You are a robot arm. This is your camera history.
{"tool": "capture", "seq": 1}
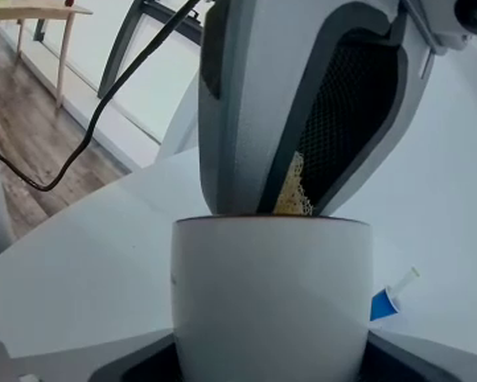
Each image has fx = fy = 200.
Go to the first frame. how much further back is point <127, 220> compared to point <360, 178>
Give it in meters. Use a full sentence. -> Behind point <360, 178>, at a greater camera distance, sits point <127, 220>, by 0.156m.
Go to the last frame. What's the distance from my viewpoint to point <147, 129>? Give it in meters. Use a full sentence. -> Point <147, 129> has a depth from the camera of 1.518m.
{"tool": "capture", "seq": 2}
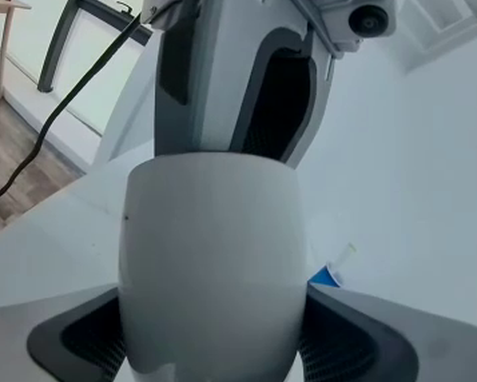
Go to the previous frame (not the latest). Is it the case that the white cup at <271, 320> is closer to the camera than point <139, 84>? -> yes
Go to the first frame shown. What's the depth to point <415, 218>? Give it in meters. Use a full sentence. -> Seen from the camera, point <415, 218> lies at a depth of 0.505m.
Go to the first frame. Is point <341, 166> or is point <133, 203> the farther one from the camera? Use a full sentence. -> Of the pair point <341, 166> and point <133, 203>, the one farther out is point <133, 203>.
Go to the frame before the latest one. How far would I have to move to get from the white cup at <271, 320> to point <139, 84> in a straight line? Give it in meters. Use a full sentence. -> In the real scene, the white cup at <271, 320> and point <139, 84> are separated by 1.799m, point to point.
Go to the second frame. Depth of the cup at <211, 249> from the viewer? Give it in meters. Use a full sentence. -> The cup at <211, 249> lies at roughly 0.050m from the camera.
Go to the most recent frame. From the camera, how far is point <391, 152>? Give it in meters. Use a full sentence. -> The camera sees point <391, 152> at a depth of 0.629m.
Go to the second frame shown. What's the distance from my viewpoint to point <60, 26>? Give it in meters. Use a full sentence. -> Measured from the camera, point <60, 26> is 0.888m away.
